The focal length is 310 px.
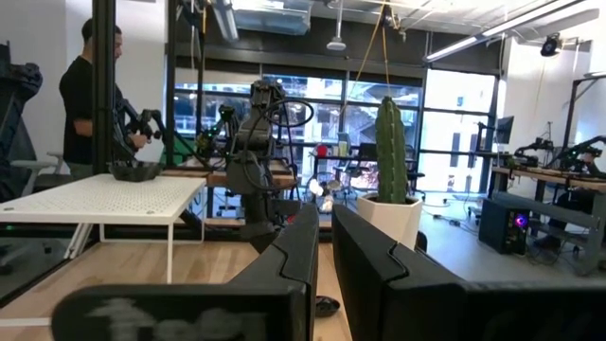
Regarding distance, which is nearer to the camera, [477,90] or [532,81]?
[532,81]

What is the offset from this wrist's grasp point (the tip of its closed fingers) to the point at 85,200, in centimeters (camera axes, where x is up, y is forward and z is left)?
(-2.9, 34.7, 33.1)

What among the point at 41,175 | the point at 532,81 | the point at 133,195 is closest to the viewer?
the point at 133,195

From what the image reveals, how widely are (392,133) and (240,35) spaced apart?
14.152 ft

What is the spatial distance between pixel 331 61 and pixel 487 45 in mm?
2404

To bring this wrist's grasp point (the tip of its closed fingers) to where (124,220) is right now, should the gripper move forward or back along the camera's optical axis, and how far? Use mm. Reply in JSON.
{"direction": "forward", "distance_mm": 290}

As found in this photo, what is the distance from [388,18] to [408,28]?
0.398m

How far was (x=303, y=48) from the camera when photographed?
4531 millimetres

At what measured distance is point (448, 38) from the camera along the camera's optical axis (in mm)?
4685

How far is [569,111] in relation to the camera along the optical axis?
3499 millimetres

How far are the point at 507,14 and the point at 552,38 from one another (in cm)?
68.4

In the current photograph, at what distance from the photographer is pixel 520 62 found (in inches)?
171.53

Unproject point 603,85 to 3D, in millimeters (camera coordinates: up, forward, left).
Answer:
(881, 3267, -3231)

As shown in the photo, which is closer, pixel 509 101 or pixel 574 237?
pixel 574 237

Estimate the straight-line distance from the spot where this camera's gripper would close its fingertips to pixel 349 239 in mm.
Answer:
26

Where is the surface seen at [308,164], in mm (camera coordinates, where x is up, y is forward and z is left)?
(64, 4705, -113)

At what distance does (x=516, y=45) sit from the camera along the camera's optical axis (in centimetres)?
440.1

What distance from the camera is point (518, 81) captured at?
435.3 cm

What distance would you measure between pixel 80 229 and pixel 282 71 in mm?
4220

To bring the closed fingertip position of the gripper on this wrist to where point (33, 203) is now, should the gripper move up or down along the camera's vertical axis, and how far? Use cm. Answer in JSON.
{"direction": "down", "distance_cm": 3.0}

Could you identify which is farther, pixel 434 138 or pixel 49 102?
pixel 434 138

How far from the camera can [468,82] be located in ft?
15.557

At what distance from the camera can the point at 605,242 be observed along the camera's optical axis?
2633mm

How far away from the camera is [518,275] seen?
8.576 ft

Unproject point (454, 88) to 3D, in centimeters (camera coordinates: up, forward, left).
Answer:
(123.6, 474.7, -238.5)

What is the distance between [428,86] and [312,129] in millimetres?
1905

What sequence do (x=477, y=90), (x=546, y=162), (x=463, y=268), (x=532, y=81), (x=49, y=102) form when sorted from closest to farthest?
(x=463, y=268) → (x=49, y=102) → (x=546, y=162) → (x=532, y=81) → (x=477, y=90)
